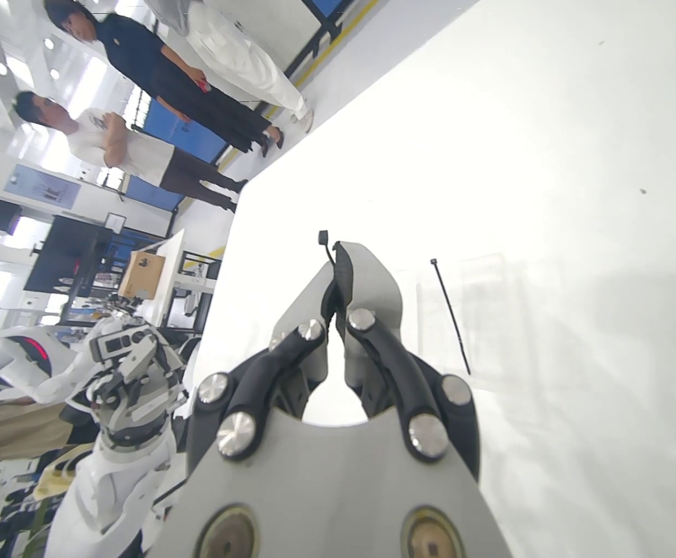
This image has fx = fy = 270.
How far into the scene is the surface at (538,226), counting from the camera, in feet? 0.6 feet.
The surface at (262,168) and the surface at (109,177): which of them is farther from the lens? The surface at (109,177).
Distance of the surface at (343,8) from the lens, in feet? 5.8 feet.
